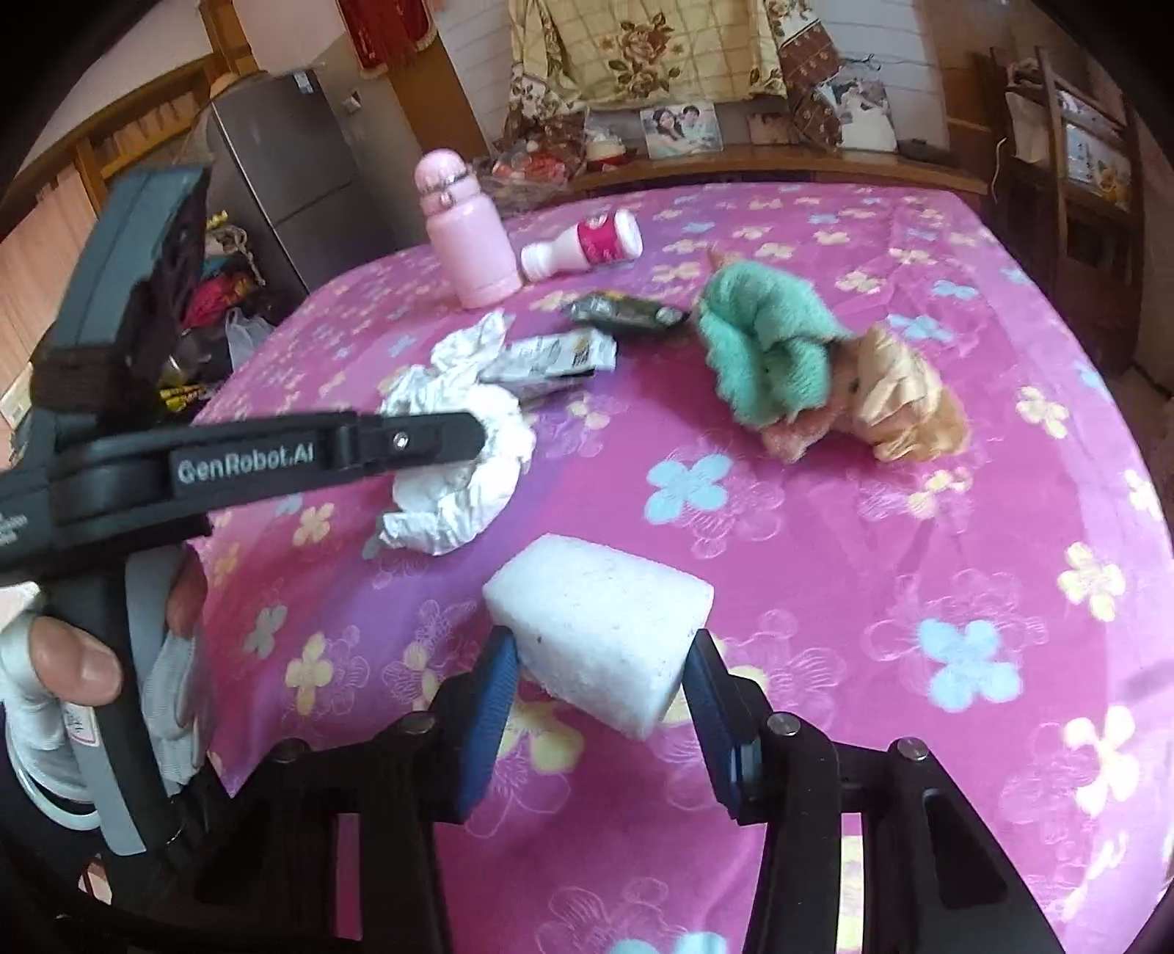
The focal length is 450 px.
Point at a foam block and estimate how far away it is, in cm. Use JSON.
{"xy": [605, 624], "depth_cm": 10.5}
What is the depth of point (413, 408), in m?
0.171
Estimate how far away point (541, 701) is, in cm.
14.2
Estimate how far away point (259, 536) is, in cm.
27.3
